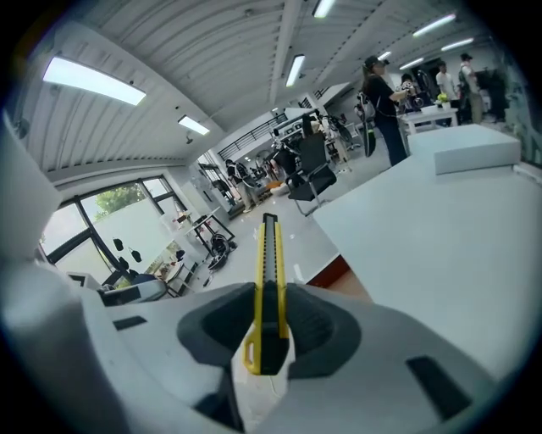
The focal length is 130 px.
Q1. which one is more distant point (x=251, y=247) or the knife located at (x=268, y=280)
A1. point (x=251, y=247)

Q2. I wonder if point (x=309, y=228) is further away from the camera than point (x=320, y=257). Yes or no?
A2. Yes.

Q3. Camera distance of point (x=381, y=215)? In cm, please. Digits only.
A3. 21

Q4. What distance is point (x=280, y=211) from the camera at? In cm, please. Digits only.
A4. 262

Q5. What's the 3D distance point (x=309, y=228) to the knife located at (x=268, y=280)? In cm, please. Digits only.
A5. 158

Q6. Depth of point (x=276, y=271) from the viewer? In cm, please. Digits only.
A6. 11

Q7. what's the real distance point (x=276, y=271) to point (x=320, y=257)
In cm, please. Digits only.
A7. 117

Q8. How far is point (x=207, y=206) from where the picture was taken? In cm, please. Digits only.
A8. 346

